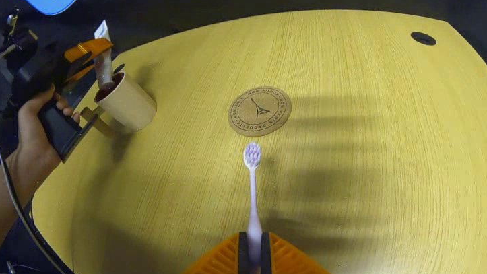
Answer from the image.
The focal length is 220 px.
### If you covered the left half of this photo with your hand, would most of the beige cup still be visible?
No

### Where would the beige cup land, bottom or top, once the image is given a quarter-turn counterclockwise?
Bottom

